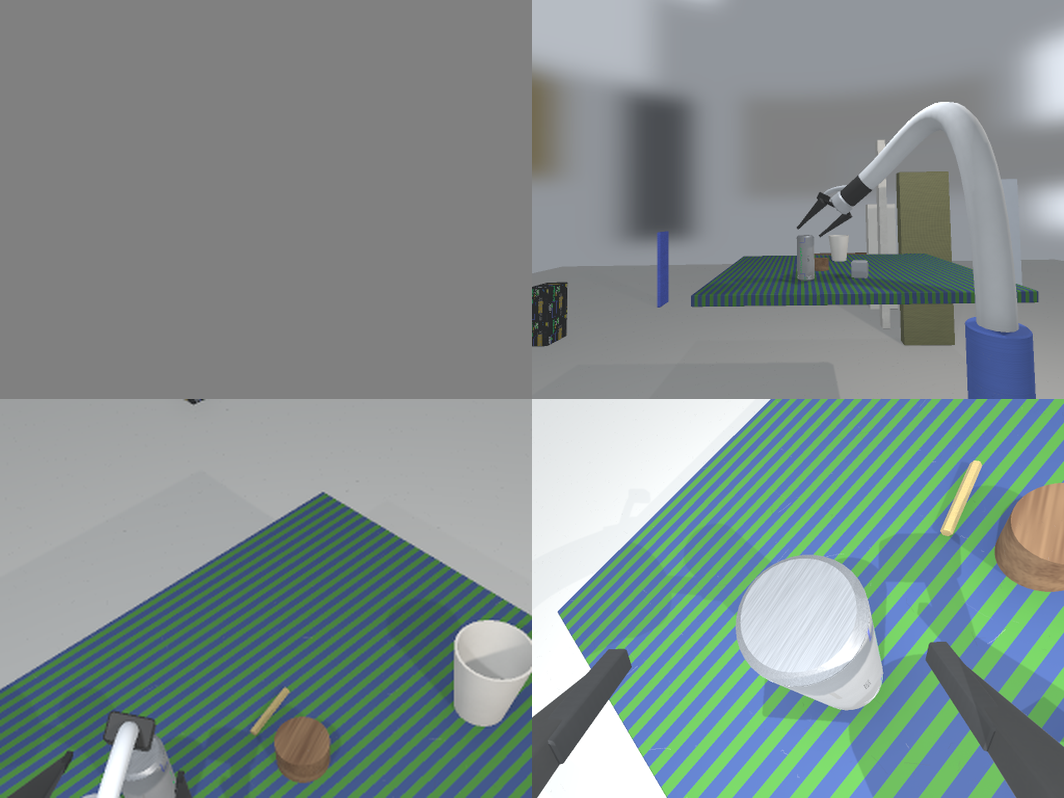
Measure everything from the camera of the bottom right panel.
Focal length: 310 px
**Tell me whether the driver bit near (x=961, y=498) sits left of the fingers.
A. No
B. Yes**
A

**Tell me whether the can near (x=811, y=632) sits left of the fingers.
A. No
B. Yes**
A

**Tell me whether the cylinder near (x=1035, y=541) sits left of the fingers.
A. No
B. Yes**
A

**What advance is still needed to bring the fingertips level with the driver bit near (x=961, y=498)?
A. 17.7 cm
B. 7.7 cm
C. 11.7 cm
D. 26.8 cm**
A

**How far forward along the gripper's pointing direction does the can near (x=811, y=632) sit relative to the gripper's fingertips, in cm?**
1.2 cm

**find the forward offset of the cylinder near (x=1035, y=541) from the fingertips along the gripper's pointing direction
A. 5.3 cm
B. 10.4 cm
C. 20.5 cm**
B

